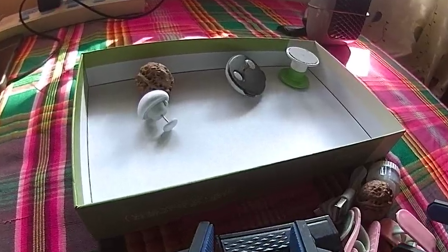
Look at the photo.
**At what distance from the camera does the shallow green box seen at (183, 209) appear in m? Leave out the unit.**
0.133

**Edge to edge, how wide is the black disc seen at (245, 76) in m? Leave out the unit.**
0.041

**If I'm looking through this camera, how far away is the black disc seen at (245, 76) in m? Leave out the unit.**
0.220

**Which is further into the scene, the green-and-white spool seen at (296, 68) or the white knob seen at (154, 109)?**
green-and-white spool

